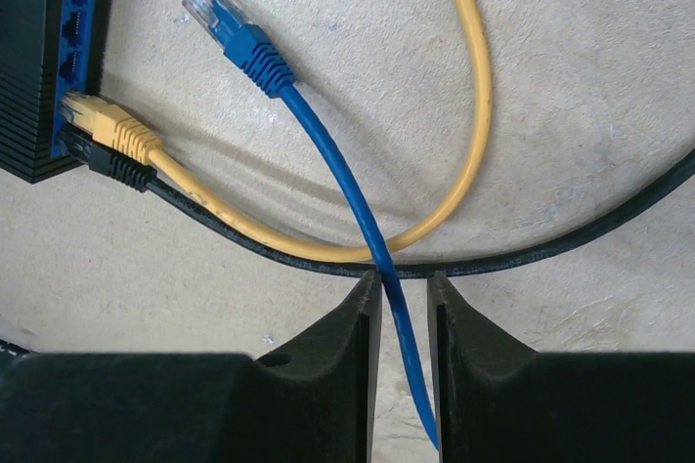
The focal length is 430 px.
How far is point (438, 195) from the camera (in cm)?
16.6
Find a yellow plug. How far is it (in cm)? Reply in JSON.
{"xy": [94, 115], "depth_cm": 15.4}
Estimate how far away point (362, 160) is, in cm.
16.4
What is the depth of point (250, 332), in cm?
22.5
